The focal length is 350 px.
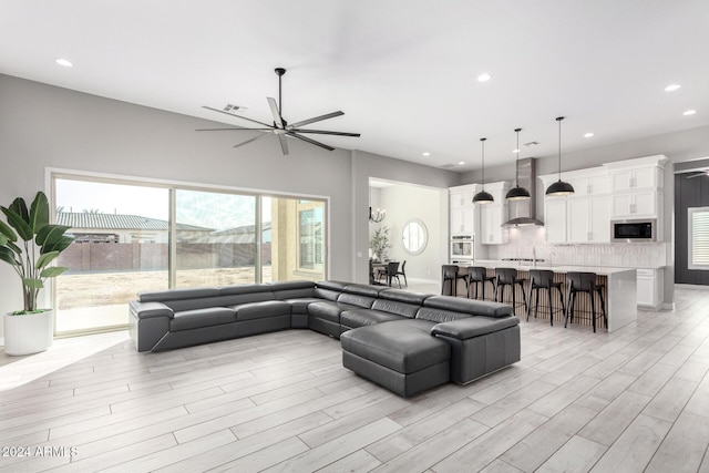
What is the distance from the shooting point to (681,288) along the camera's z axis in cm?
978

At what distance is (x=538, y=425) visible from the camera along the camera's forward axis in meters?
2.55

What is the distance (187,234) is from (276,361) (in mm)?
3223

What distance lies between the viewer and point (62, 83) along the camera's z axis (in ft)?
15.5

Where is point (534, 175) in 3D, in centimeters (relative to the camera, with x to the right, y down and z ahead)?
(443, -150, 870)

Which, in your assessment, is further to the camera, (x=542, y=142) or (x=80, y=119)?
(x=542, y=142)

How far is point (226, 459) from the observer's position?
2.17 m

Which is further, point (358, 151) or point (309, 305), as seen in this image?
point (358, 151)

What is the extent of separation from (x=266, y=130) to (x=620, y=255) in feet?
25.1

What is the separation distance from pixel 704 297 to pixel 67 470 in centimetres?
1163

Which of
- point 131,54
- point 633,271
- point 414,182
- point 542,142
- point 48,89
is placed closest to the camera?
point 131,54

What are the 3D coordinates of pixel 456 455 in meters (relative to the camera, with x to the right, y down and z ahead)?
(0.64, 1.37, 2.20)

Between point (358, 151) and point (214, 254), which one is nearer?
point (214, 254)

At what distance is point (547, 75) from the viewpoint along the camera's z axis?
14.5ft

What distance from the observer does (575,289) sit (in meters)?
5.48

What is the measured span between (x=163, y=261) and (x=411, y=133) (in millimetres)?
4964

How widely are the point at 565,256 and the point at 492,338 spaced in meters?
6.07

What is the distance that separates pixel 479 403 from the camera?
290 centimetres

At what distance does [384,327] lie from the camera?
3.59m

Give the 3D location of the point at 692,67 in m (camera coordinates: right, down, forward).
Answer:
(4.01, -2.01, 4.19)

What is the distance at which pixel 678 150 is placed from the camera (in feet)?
21.9

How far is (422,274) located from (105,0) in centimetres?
1085

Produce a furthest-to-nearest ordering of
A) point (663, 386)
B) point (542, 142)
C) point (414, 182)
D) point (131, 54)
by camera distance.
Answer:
point (414, 182), point (542, 142), point (131, 54), point (663, 386)
